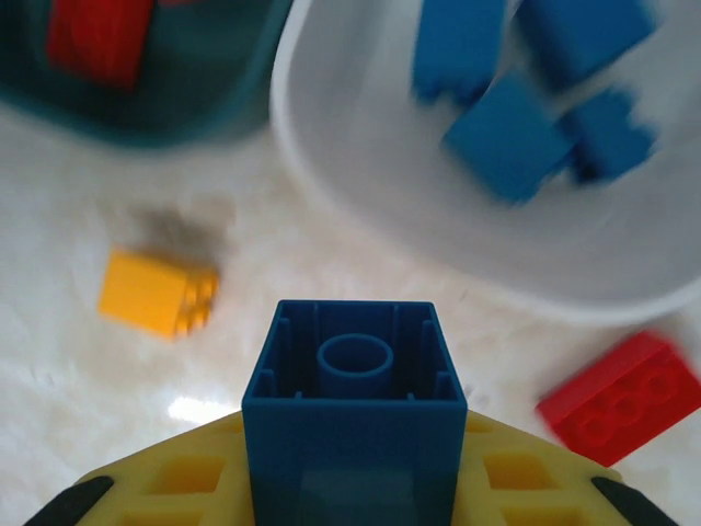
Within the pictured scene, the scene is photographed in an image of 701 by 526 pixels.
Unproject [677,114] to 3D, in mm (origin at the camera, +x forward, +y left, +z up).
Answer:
(187, -143, 67)

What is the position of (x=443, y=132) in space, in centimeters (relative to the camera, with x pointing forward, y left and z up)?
(19.7, -4.2, 6.2)

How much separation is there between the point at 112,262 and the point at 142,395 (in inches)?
3.24

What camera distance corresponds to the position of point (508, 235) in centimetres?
20.2

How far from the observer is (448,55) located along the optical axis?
165 millimetres

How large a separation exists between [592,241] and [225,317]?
0.599 feet

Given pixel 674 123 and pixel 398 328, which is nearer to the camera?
pixel 398 328

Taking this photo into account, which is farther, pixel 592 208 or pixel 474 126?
pixel 592 208

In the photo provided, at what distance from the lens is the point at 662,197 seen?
0.193 metres

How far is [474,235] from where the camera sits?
8.00 inches

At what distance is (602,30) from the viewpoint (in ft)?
0.516

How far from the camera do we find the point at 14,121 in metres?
0.225

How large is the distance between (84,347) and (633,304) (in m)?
0.259

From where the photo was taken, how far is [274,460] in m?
0.064

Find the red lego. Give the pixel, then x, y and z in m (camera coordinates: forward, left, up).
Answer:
(619, 397), at (0.182, -0.115, -0.055)

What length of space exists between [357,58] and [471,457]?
0.592ft

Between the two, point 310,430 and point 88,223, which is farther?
point 88,223

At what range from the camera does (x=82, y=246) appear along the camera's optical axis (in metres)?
0.228
